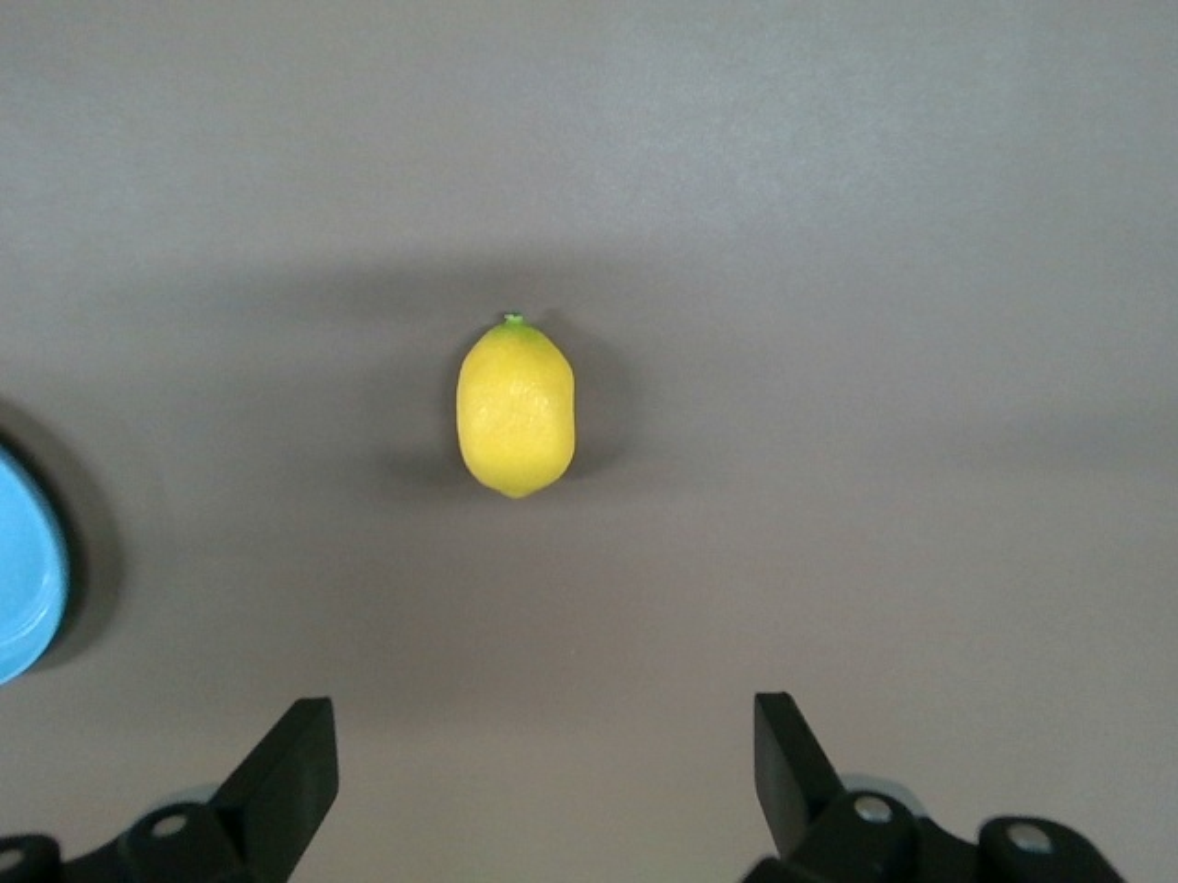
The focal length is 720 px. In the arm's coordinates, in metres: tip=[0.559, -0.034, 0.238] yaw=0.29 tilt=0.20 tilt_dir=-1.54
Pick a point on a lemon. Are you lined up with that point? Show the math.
Lemon: at (518, 427)
Where the gripper would land: (591, 419)
Gap right in the image: about -0.032 m
Gap up in the image: about 0.012 m
Image right, in the arm's axes = (cos(yaw), sin(yaw)) = (cos(0.29), sin(0.29)) = (0.958, 0.286)
Image up, in the arm's axes = (-sin(yaw), cos(yaw)) = (-0.286, 0.958)
Move = gap right * image right + gap up * image up = -0.032 * (0.958, 0.286) + 0.012 * (-0.286, 0.958) = (-0.034, 0.002) m
Goal = tip + move = (0.559, -0.034) + (-0.034, 0.002) = (0.525, -0.032) m
Length of the move = sqrt((-0.034)^2 + 0.002^2) = 0.034 m
Lined up (within 0.02 m)? 0.034 >= 0.02, so no
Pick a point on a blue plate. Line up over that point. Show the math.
Blue plate: at (34, 561)
Where the gripper would land: (591, 419)
Gap right in the image: about -0.334 m
Gap up in the image: about -0.085 m
Image right, in the arm's axes = (cos(yaw), sin(yaw)) = (cos(0.29), sin(0.29)) = (0.958, 0.286)
Image up, in the arm's axes = (-sin(yaw), cos(yaw)) = (-0.286, 0.958)
Move = gap right * image right + gap up * image up = -0.334 * (0.958, 0.286) + (-0.085) * (-0.286, 0.958) = (-0.296, -0.177) m
Goal = tip + move = (0.559, -0.034) + (-0.296, -0.177) = (0.263, -0.211) m
Length of the move = sqrt((-0.296)^2 + (-0.177)^2) = 0.345 m
Lined up before moving (within 0.02 m)? 0.345 >= 0.02, so no
